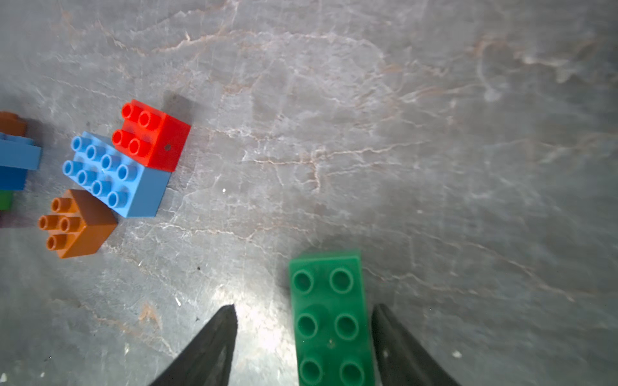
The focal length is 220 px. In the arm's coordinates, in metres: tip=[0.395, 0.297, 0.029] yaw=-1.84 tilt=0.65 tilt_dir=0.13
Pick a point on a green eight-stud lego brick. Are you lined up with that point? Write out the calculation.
Green eight-stud lego brick: at (327, 288)
Going straight down, the gripper lands at: (304, 315)
Offset right in the picture ≈ 0.012 m
Offset up in the picture ≈ 0.014 m
Picture right, in the arm's axes = (cos(yaw), sin(yaw)) = (cos(-1.84), sin(-1.84)) = (-0.266, -0.964)
Picture up, in the arm's axes = (-sin(yaw), cos(yaw)) = (0.964, -0.266)
Move = offset right × picture right + offset up × picture up = 0.012 × (-0.266, -0.964) + 0.014 × (0.964, -0.266) = (0.010, -0.015) m
Target = tip + move = (0.395, 0.297) + (0.010, -0.015) = (0.405, 0.282) m
Distance to move = √(0.010² + (-0.015)²) = 0.018 m
Lined up (within 0.02 m)? 0.018 < 0.02, so yes
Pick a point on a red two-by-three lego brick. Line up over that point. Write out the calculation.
Red two-by-three lego brick: at (151, 137)
Going straight down, the gripper lands at: (304, 315)
Offset right in the picture ≈ -0.095 m
Offset up in the picture ≈ 0.085 m
Picture right, in the arm's axes = (cos(yaw), sin(yaw)) = (cos(-1.84), sin(-1.84)) = (-0.266, -0.964)
Picture up, in the arm's axes = (-sin(yaw), cos(yaw)) = (0.964, -0.266)
Move = offset right × picture right + offset up × picture up = -0.095 × (-0.266, -0.964) + 0.085 × (0.964, -0.266) = (0.107, 0.069) m
Target = tip + move = (0.395, 0.297) + (0.107, 0.069) = (0.502, 0.366) m
Distance to move = √(0.107² + 0.069²) = 0.127 m
Lined up to begin with (within 0.02 m)? 0.127 ≥ 0.02, so no
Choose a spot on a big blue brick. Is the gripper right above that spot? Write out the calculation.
Big blue brick: at (129, 185)
Going straight down, the gripper lands at: (304, 315)
Offset right in the picture ≈ -0.109 m
Offset up in the picture ≈ 0.058 m
Picture right, in the arm's axes = (cos(yaw), sin(yaw)) = (cos(-1.84), sin(-1.84)) = (-0.266, -0.964)
Picture up, in the arm's axes = (-sin(yaw), cos(yaw)) = (0.964, -0.266)
Move = offset right × picture right + offset up × picture up = -0.109 × (-0.266, -0.964) + 0.058 × (0.964, -0.266) = (0.085, 0.090) m
Target = tip + move = (0.395, 0.297) + (0.085, 0.090) = (0.480, 0.387) m
Distance to move = √(0.085² + 0.090²) = 0.124 m
Lined up (within 0.02 m)? 0.124 ≥ 0.02, so no
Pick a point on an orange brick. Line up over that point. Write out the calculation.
Orange brick: at (80, 224)
Going straight down, the gripper lands at: (304, 315)
Offset right in the picture ≈ -0.152 m
Offset up in the picture ≈ 0.036 m
Picture right, in the arm's axes = (cos(yaw), sin(yaw)) = (cos(-1.84), sin(-1.84)) = (-0.266, -0.964)
Picture up, in the arm's axes = (-sin(yaw), cos(yaw)) = (0.964, -0.266)
Move = offset right × picture right + offset up × picture up = -0.152 × (-0.266, -0.964) + 0.036 × (0.964, -0.266) = (0.075, 0.137) m
Target = tip + move = (0.395, 0.297) + (0.075, 0.137) = (0.470, 0.434) m
Distance to move = √(0.075² + 0.137²) = 0.156 m
Lined up to begin with (within 0.02 m)? 0.156 ≥ 0.02, so no
